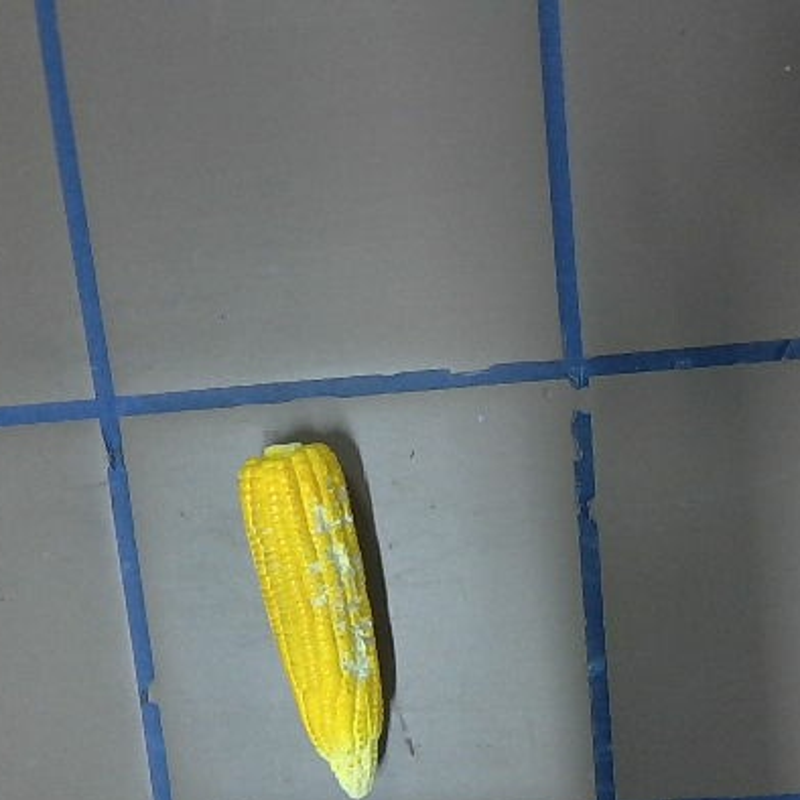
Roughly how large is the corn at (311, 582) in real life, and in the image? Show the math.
True size ≈ 18.5 cm
Opposite edges: (282, 446), (359, 797)
Apparent size = √((359 - 282)² + (797 - 446)²) = 359 px
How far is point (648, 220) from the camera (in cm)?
45.3
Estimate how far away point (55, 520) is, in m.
0.491
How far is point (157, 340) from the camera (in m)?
0.472
